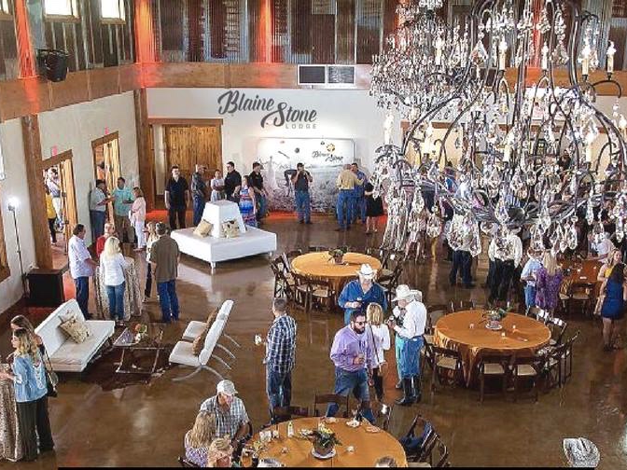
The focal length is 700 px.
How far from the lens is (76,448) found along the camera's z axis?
6.92 metres

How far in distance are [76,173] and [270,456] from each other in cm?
888

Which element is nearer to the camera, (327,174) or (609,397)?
(609,397)

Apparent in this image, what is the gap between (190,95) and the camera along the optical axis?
54.4ft

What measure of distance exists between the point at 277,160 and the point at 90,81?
5129 millimetres

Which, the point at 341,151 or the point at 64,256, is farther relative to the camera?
the point at 341,151

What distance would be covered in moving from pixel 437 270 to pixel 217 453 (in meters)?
7.94

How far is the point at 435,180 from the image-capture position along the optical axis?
511cm

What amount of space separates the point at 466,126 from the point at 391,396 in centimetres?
316

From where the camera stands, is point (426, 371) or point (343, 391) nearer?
point (343, 391)

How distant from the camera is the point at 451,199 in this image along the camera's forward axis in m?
5.06

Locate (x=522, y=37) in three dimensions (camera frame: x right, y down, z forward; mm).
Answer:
(1418, -1336, 4714)

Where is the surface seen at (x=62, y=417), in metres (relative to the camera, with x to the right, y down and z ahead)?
(-2.68, 1.94, 7.50)

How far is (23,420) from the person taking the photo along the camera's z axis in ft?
21.5

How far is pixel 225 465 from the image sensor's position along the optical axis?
5.02m

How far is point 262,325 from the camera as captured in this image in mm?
9959

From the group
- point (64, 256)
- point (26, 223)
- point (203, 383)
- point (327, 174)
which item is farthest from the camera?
point (327, 174)

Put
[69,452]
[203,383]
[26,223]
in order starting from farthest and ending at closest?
[26,223] → [203,383] → [69,452]

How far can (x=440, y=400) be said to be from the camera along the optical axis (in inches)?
311

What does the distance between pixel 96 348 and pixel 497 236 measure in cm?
550

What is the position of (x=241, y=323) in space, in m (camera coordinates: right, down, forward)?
(-1.04, 1.26, 10.06)

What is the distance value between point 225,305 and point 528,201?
468 centimetres

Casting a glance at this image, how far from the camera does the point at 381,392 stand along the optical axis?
26.1ft
